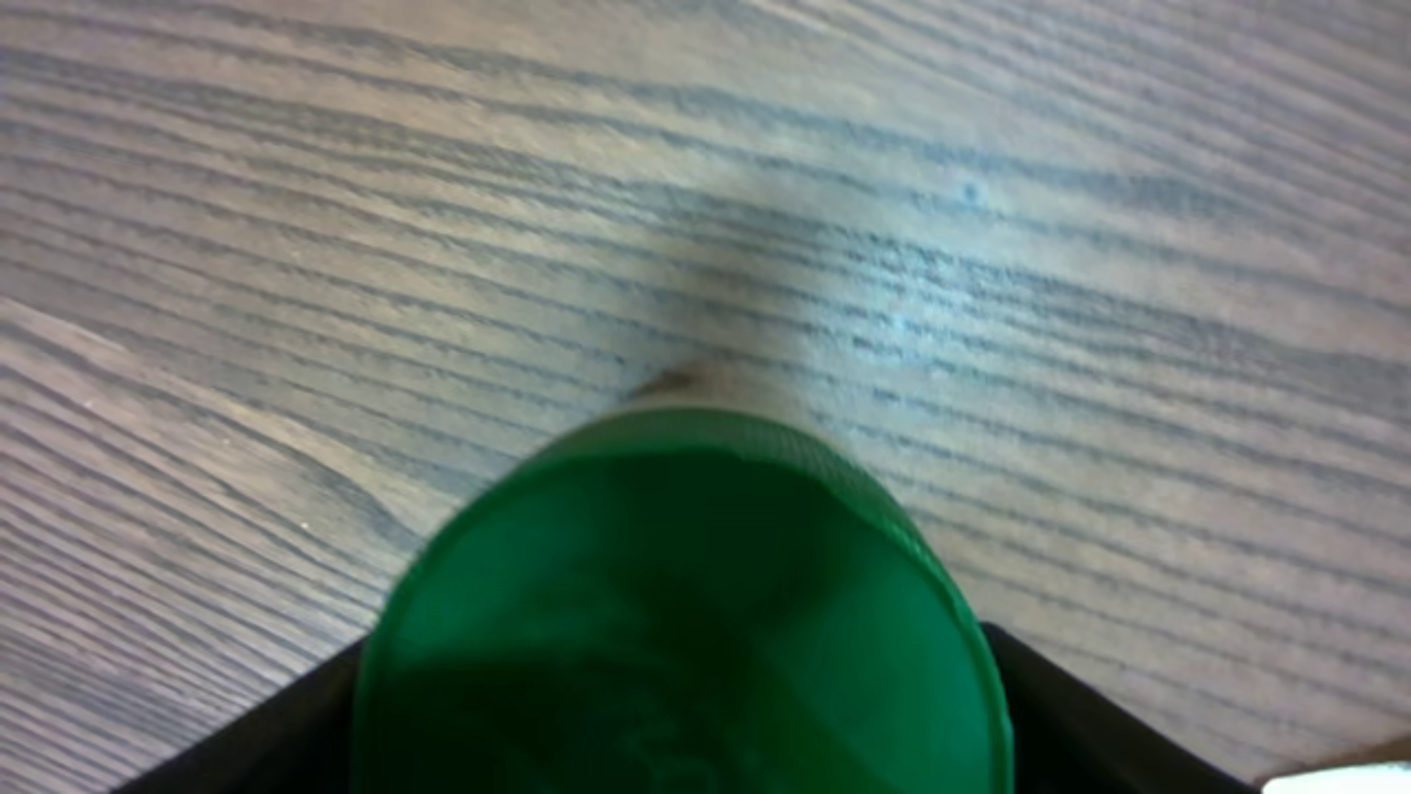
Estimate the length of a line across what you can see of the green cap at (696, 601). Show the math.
Physical span ~ 5.4 cm
Opposite edges: (391, 601), (962, 601)
Span in the image = 962 - 391 = 571 px
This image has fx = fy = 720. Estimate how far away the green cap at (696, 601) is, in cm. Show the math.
Depth = focal length * physical span / span in the image = 720 * 5.4 / 571 = 6.8 cm
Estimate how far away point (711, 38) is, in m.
0.147
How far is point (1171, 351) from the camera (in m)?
0.145
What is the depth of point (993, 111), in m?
0.144
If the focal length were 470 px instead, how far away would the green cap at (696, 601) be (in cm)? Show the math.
Depth = focal length * physical span / span in the image = 470 * 5.4 / 571 = 4.4 cm
